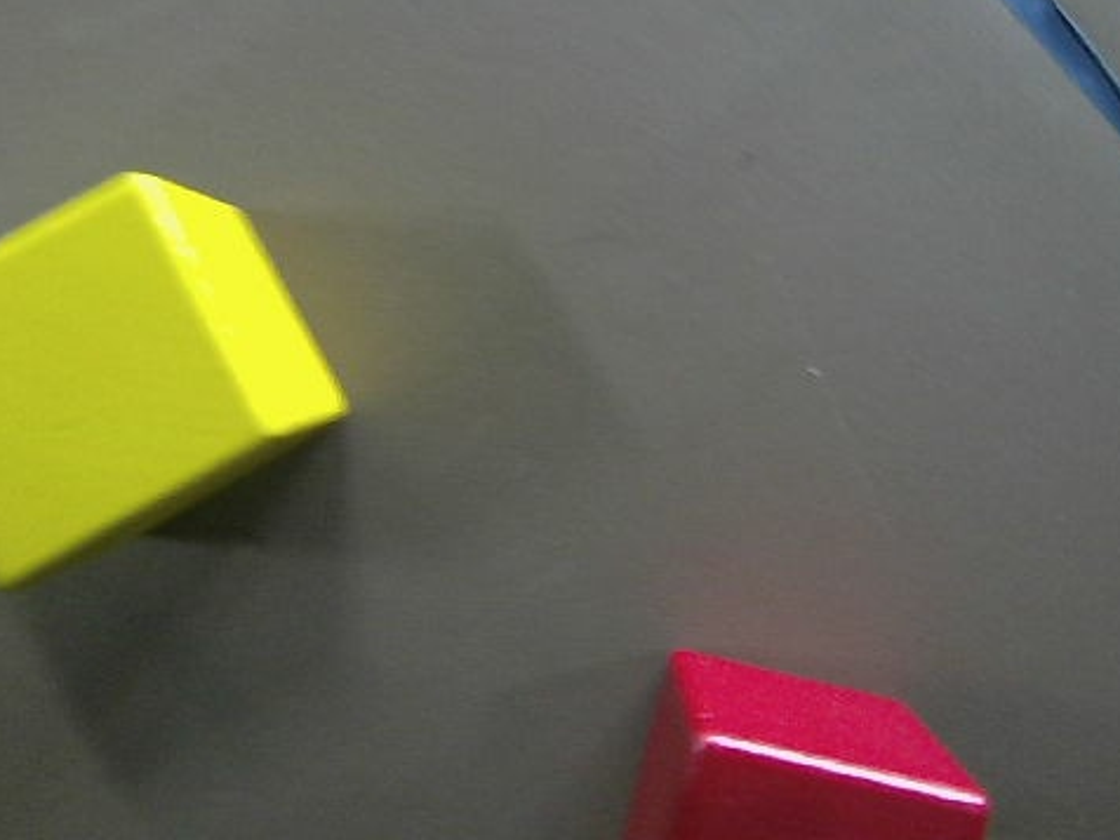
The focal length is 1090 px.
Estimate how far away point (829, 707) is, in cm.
20.5
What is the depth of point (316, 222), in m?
0.22
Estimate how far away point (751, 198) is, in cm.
22.6
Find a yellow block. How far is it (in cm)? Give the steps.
Pixel: (88, 375)
Endpoints: (24, 228), (176, 510)
Apparent size = √((176 − 24)² + (510 − 228)²) = 320 px
Real size ≈ 5.1 cm
Depth = focal length × real size / apparent size = 1090 × 5.1 / 320 = 17.4 cm
